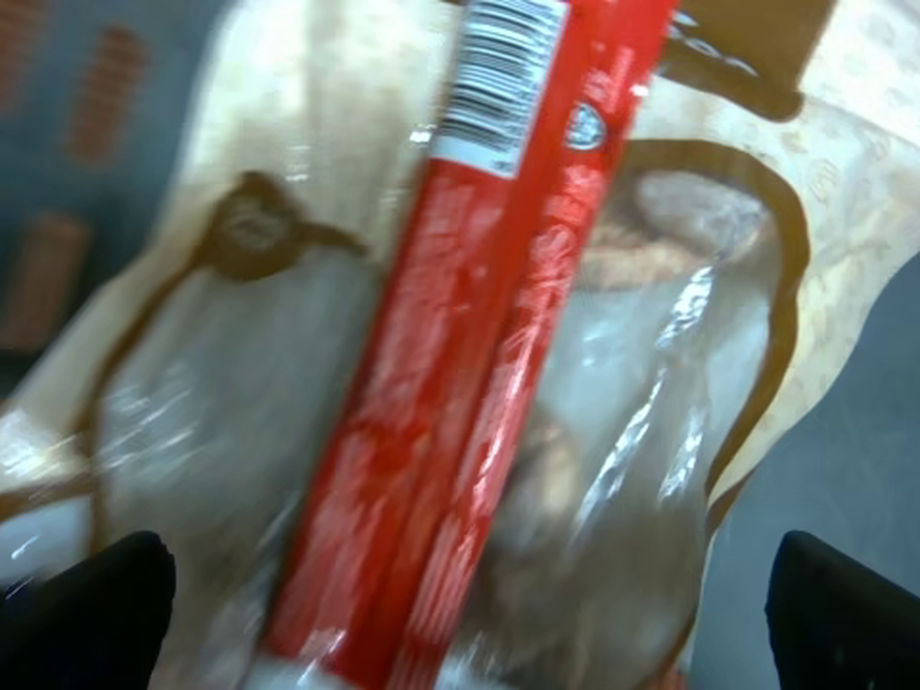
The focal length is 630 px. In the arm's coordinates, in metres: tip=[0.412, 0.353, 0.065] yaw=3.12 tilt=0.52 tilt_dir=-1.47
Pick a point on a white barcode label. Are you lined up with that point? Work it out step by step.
White barcode label: at (510, 37)
Spot straight below the gripper: (455, 564)
Offset right in the picture ≈ 0.008 m
Offset up in the picture ≈ 0.085 m
Picture right, in the arm's axes = (cos(yaw), sin(yaw)) = (cos(3.12), sin(3.12)) = (-1.000, 0.022)
Picture up, in the arm's axes = (-sin(yaw), cos(yaw)) = (-0.022, -1.000)
Move = offset right · picture right + offset up · picture up = 0.008 · (-1.000, 0.022) + 0.085 · (-0.022, -1.000) = (-0.010, -0.085) m
Goal = tip + move = (0.412, 0.353) + (-0.010, -0.085) = (0.402, 0.268) m
Distance to move = √((-0.010)² + (-0.085)²) = 0.086 m
Lined up (within 0.02 m)? 0.086 ≥ 0.02, so no
